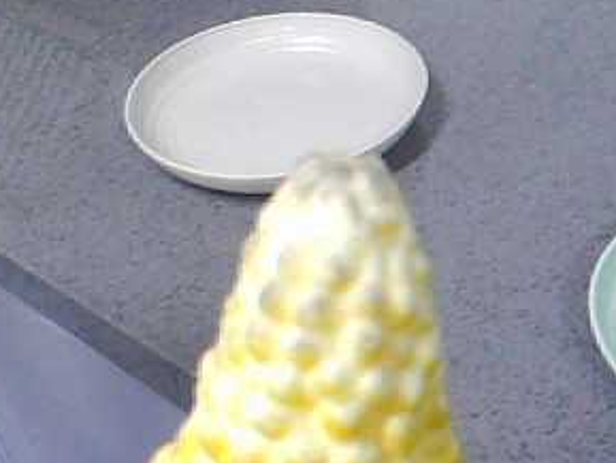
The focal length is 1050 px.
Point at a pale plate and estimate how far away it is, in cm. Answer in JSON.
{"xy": [254, 94], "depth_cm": 73.3}
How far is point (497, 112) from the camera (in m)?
0.696
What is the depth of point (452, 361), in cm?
53.6
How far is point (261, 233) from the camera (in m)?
0.101
